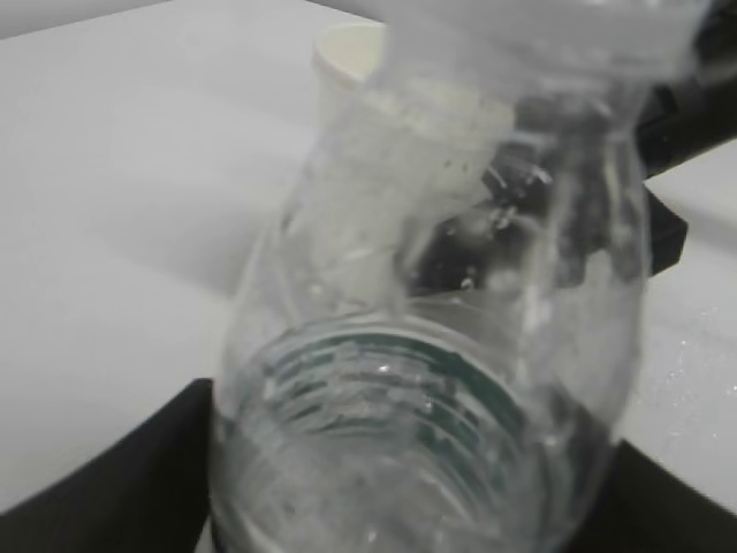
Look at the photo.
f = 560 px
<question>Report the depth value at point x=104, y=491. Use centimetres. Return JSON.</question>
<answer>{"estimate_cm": 7.6}</answer>
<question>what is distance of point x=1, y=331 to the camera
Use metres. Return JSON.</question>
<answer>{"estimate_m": 0.192}</answer>
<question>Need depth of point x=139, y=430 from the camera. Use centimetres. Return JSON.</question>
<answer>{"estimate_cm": 9.3}</answer>
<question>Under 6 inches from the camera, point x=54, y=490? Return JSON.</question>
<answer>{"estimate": true}</answer>
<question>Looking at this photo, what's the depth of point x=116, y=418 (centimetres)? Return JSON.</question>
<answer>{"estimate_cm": 17.9}</answer>
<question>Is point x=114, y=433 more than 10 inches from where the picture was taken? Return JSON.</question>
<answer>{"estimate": false}</answer>
